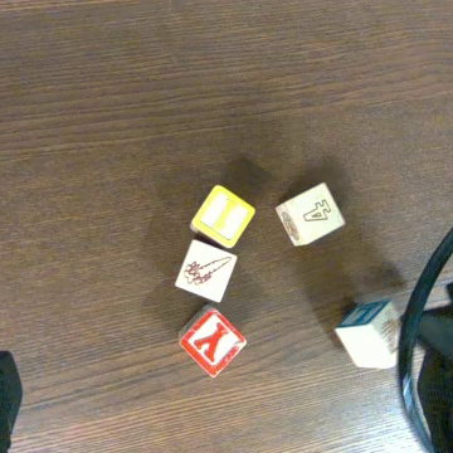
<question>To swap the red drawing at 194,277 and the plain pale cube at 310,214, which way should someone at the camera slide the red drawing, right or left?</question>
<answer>Right</answer>
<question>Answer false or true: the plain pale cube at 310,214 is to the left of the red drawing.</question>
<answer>False</answer>
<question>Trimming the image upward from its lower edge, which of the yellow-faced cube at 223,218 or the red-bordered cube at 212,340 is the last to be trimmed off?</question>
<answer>The yellow-faced cube</answer>
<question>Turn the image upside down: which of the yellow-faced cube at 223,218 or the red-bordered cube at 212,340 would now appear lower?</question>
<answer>The yellow-faced cube</answer>
